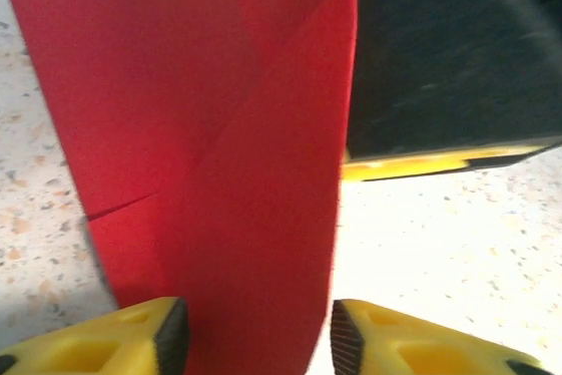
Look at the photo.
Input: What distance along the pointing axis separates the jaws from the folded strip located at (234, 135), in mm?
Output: 13
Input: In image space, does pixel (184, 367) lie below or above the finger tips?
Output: below
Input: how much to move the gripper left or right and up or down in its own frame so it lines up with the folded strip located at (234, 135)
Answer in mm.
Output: left: 6 / up: 41
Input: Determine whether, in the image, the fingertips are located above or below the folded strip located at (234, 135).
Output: below
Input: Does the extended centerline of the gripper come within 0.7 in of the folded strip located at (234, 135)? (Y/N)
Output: N
